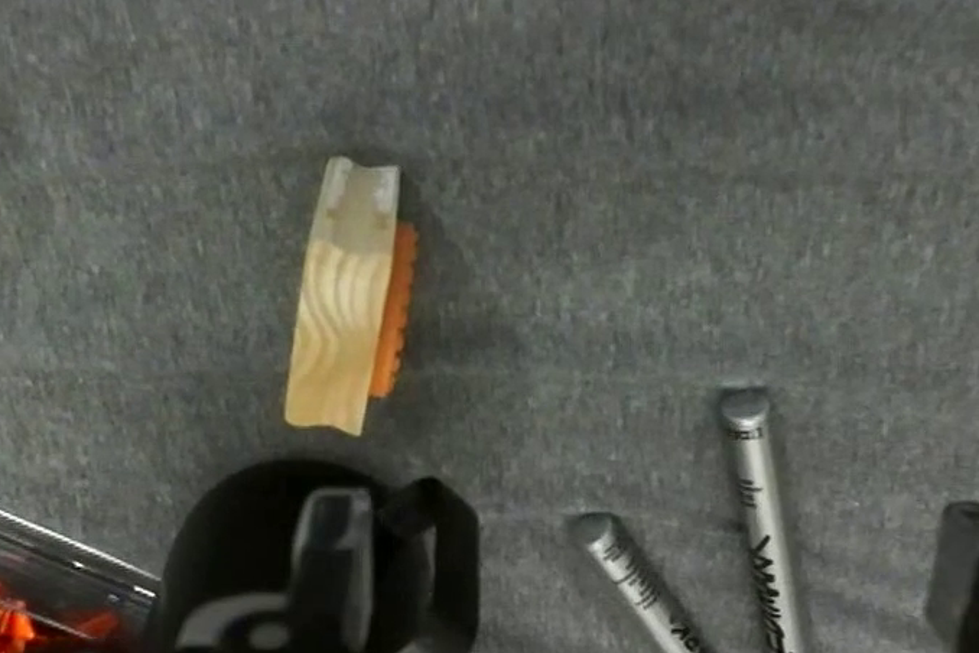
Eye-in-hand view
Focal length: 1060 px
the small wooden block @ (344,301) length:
7 cm
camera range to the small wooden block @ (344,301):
25 cm
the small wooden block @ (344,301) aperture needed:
3 cm
